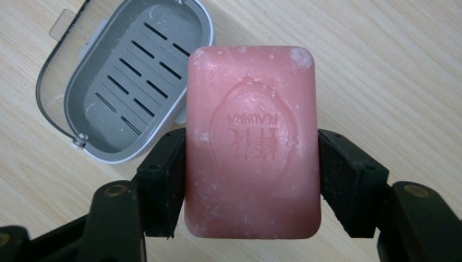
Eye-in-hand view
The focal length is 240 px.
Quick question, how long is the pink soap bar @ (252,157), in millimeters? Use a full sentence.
The actual length of the pink soap bar @ (252,157) is close to 71 millimeters.
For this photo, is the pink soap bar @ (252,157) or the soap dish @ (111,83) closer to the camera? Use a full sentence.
Of the two, the pink soap bar @ (252,157) and the soap dish @ (111,83), the one nearest the camera is the pink soap bar.
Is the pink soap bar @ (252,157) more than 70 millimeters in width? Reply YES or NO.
NO
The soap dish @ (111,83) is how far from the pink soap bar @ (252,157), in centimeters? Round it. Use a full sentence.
The pink soap bar @ (252,157) and the soap dish @ (111,83) sit about 14 centimeters from each other.
